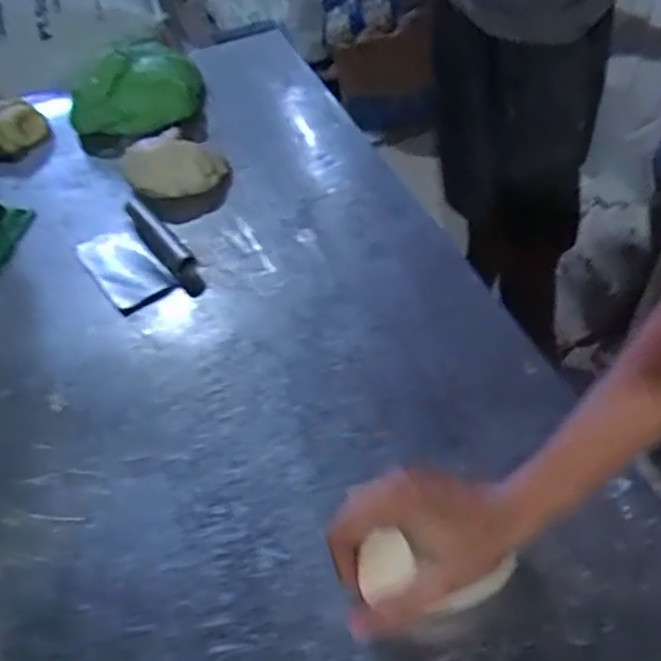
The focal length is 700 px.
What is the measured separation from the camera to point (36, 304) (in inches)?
28.01

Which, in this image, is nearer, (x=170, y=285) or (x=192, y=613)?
(x=192, y=613)

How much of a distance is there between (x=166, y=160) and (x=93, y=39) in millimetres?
350

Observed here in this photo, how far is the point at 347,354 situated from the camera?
0.64m

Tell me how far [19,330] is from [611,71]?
3.734ft

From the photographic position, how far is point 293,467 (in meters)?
0.55

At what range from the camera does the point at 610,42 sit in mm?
1266

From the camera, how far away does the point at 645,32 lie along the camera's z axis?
1.30 m

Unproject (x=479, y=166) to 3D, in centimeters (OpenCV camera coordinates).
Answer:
(23.5, -25.8, 110.2)

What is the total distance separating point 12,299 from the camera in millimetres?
724

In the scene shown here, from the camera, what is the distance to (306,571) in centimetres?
49.6

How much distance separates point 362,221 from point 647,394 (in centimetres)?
41.9

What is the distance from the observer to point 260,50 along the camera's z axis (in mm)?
1074

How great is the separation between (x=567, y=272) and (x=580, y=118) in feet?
1.25

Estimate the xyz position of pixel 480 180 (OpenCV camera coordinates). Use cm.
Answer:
(24.4, -24.4, 113.9)

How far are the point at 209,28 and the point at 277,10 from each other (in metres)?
0.50

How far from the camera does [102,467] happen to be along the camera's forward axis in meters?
0.57

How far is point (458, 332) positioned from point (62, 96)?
2.378ft

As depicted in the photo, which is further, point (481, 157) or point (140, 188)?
point (481, 157)

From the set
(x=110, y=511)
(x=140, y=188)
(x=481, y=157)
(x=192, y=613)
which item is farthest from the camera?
(x=481, y=157)

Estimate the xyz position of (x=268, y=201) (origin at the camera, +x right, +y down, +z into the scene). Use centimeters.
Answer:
(-7.0, -14.6, 79.4)

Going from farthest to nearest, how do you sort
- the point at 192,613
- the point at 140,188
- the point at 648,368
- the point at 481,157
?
the point at 481,157, the point at 140,188, the point at 192,613, the point at 648,368
